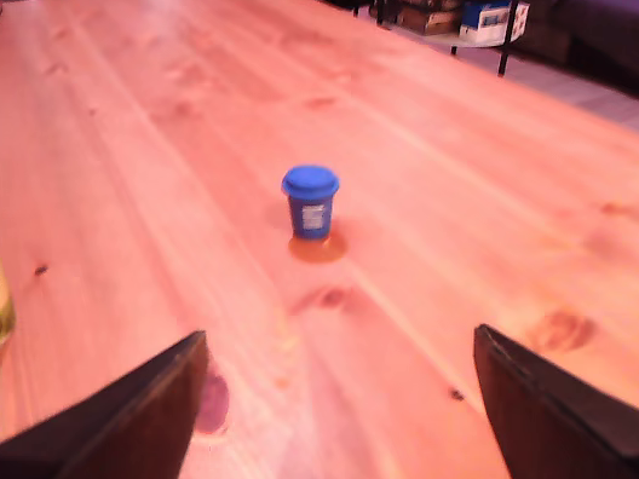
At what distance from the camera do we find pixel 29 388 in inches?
10.28

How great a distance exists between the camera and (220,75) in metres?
0.614

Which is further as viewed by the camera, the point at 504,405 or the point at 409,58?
the point at 409,58

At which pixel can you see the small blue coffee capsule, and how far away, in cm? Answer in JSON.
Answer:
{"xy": [310, 201], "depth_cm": 33.3}

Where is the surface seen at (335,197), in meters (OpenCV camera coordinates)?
(0.012, -0.031, 0.399)

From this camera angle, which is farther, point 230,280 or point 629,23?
point 629,23

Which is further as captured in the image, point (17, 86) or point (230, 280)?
point (17, 86)

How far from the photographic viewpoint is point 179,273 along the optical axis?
329 millimetres

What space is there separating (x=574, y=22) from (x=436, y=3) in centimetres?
75.2

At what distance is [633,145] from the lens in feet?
1.509

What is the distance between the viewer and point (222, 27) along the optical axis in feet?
2.575

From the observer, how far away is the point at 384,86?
0.580 meters

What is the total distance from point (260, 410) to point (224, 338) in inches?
1.98

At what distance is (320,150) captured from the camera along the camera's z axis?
0.460m

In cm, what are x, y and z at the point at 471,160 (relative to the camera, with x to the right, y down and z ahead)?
(12.3, -6.5, 44.3)

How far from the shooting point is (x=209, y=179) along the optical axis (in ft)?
1.384

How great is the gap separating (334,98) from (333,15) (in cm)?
33.7

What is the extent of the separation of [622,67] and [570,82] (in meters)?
0.225
